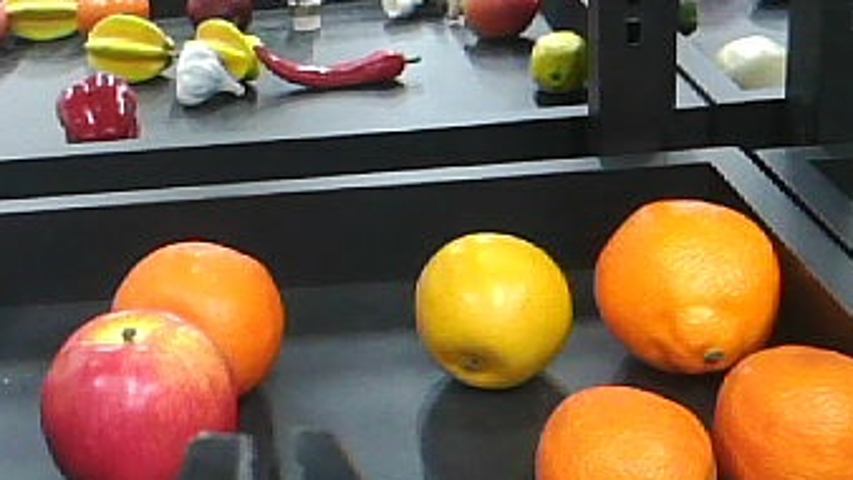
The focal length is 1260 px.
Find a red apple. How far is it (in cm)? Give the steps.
Location: (140, 380)
Edge pixels: (62, 471), (202, 331)
Span in the image = √((202 − 62)² + (471 − 331)²) = 198 px
True span ≈ 9.2 cm
Distance from the camera = focal length × true span ÷ span in the image = 1260 × 9.2 ÷ 198 = 58.5 cm
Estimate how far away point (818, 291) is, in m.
0.631
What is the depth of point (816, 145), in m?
0.817
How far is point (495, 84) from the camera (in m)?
1.223
